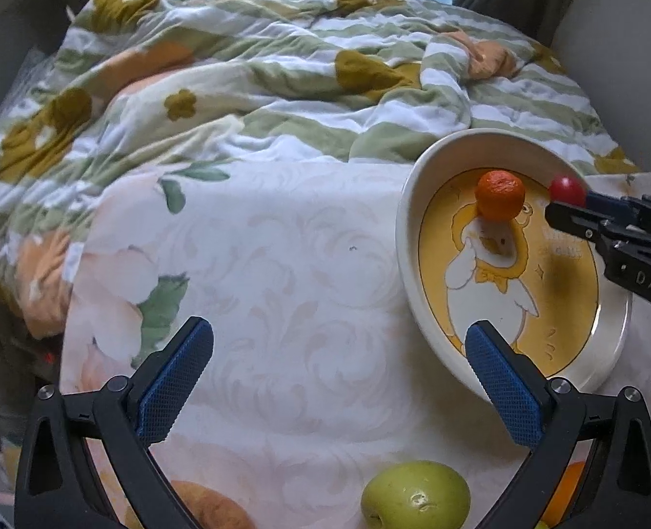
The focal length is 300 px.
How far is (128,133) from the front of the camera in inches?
16.92

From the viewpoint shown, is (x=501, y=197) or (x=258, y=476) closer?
(x=258, y=476)

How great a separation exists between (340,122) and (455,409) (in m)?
0.460

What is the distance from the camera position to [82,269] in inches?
6.94

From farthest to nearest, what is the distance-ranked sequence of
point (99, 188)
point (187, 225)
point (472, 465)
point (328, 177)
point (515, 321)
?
1. point (99, 188)
2. point (328, 177)
3. point (187, 225)
4. point (515, 321)
5. point (472, 465)

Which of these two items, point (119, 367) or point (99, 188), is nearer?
point (119, 367)

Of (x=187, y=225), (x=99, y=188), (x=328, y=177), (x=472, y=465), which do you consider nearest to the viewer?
(x=472, y=465)

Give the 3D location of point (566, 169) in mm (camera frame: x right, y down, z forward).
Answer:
(197, -72, 178)

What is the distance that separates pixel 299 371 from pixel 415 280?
0.080 metres

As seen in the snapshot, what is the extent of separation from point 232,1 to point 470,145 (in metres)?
0.714

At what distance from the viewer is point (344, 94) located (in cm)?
48.6

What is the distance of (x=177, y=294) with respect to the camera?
175 mm

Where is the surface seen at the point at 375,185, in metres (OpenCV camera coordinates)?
(0.035, -0.056, 0.208)

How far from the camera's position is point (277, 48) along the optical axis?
0.516 meters

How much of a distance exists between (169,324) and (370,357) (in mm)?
123

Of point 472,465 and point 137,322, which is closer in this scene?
point 472,465

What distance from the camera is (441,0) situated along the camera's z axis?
2.806 ft

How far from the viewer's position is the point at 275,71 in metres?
0.472

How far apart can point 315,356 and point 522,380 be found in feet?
0.377

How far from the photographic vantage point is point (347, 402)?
0.155 metres

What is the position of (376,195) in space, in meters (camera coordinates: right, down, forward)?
(0.035, -0.048, 0.202)

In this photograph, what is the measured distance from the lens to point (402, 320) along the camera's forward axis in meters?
0.171

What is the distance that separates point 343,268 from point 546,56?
1.059 metres
